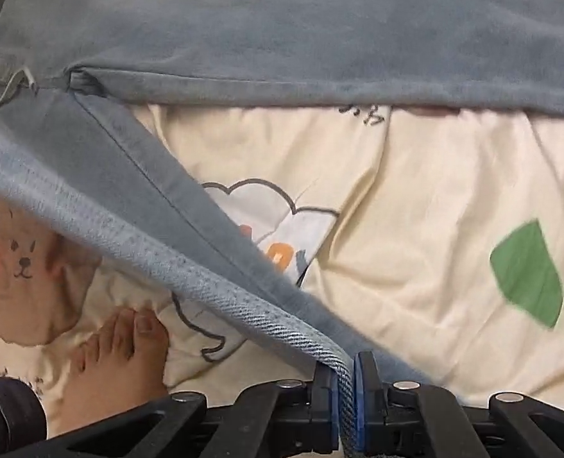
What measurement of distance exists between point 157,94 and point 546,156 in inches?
13.55

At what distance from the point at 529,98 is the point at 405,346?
0.751 feet

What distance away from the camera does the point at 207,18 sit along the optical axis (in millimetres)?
441

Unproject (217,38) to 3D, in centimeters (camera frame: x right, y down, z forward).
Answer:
(-6.5, -18.0, 43.2)

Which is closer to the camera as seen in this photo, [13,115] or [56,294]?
[56,294]

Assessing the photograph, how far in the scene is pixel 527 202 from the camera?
339 millimetres

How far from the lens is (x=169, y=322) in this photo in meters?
0.38

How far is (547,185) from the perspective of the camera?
0.34 meters

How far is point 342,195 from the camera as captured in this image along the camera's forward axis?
37.0 cm

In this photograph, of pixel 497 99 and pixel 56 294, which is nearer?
pixel 497 99

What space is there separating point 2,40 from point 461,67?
563 mm

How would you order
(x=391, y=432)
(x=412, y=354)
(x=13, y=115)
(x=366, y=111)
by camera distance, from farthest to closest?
(x=13, y=115) → (x=366, y=111) → (x=412, y=354) → (x=391, y=432)

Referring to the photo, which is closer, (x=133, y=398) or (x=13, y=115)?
(x=133, y=398)

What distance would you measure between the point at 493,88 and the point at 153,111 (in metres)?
0.30

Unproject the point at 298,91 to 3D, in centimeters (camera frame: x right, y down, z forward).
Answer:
(1.2, -11.8, 40.2)

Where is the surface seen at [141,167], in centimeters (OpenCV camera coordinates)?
(-12.5, -5.5, 41.0)

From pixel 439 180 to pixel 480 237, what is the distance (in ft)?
0.18

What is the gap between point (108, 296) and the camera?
15.93 inches

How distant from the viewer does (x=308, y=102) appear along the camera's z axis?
0.40m

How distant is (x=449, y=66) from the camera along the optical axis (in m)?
0.38

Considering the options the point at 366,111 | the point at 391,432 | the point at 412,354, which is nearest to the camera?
the point at 391,432

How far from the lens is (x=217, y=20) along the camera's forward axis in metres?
0.44

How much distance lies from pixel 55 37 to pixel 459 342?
1.745 feet
